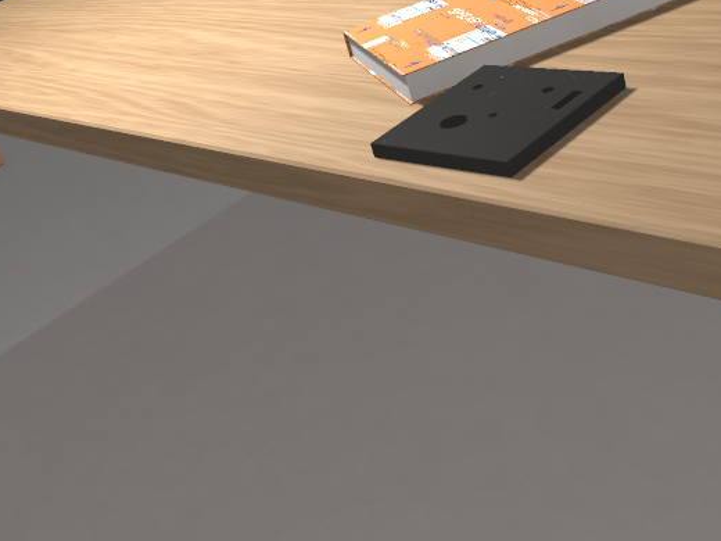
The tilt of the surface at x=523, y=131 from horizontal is 0 degrees.
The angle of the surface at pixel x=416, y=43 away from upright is 90 degrees.
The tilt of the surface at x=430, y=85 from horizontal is 89 degrees.
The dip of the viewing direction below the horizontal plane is 28 degrees.
